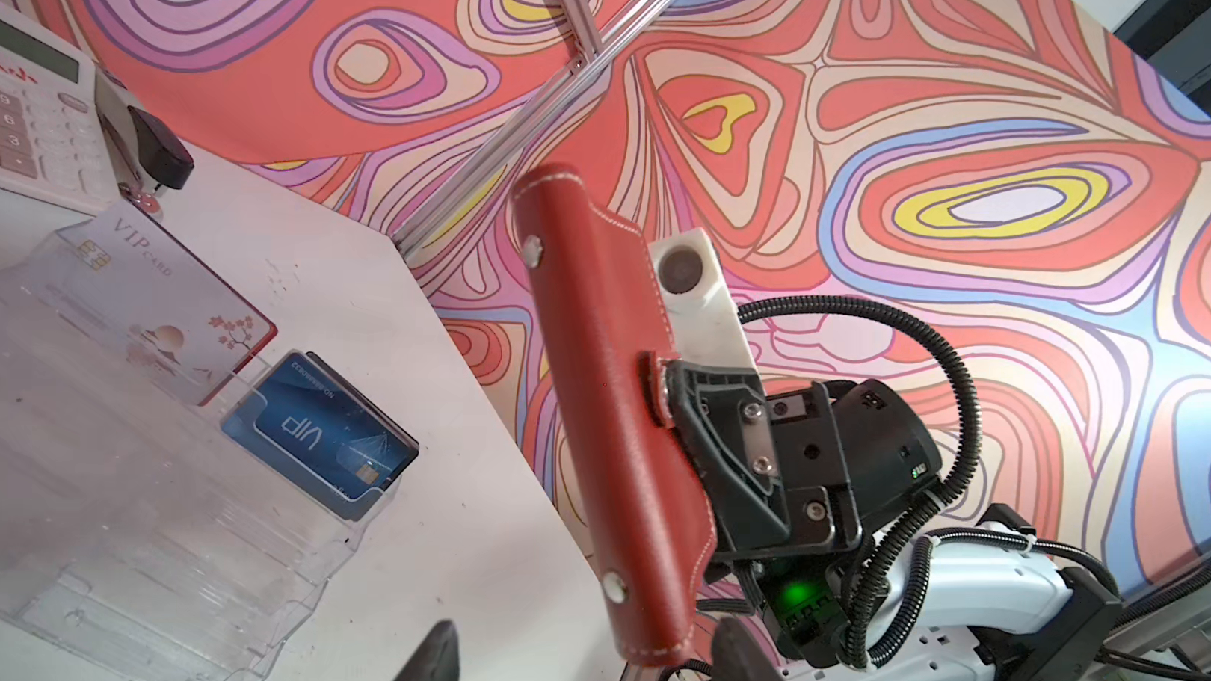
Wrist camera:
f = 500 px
To separate the white VIP card at (121, 280) from the blue credit card at (310, 426) by inserting the gripper between them, on which side of the blue credit card at (310, 426) does it enter in the image, right or left?
left

Starting your eye at the blue credit card at (310, 426) in the image and moving it to the white VIP card at (121, 280), does your gaze move left or right?
left

